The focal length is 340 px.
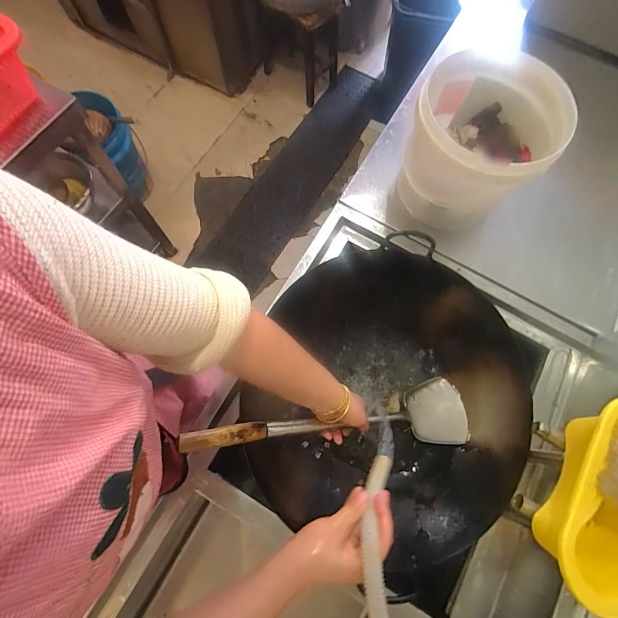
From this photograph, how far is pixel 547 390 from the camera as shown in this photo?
623mm

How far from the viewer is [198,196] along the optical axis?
150.0 cm

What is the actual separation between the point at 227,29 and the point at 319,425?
5.156 ft

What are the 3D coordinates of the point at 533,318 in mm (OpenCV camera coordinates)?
(424, 17, 651)

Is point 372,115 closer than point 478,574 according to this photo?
No

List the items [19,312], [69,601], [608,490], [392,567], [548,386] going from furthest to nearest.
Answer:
1. [548,386]
2. [392,567]
3. [608,490]
4. [69,601]
5. [19,312]

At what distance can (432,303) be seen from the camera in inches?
27.24

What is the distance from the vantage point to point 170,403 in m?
0.528

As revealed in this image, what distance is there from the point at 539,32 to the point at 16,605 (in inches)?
48.88

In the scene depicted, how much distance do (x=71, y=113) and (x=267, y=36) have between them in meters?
0.966

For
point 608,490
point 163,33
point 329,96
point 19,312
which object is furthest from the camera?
point 329,96

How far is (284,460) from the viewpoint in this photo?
0.631 metres

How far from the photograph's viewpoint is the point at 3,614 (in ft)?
0.586

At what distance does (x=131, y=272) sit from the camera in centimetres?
25.1

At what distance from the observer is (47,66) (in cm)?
142.7

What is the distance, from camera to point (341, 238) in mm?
721

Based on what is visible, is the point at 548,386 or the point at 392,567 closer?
the point at 392,567

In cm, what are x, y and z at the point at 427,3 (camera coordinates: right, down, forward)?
(42.3, -109.1, 123.2)

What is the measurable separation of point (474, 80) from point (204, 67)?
55.70 inches

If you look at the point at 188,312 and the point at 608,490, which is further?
the point at 608,490

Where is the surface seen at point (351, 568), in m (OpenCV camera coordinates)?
(0.045, 0.274, 0.364)

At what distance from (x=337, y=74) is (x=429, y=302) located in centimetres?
150.3

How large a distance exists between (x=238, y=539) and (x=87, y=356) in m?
0.756
